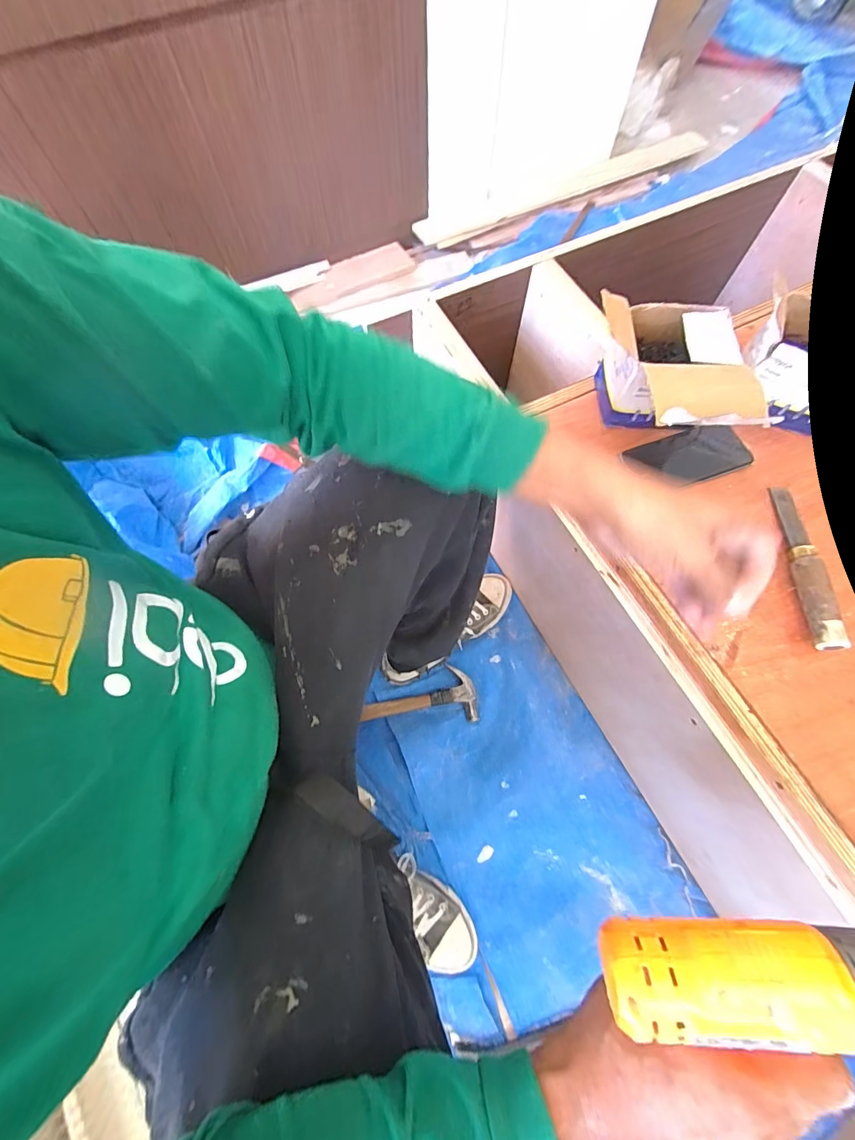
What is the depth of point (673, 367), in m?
0.44
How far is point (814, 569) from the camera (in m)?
0.47
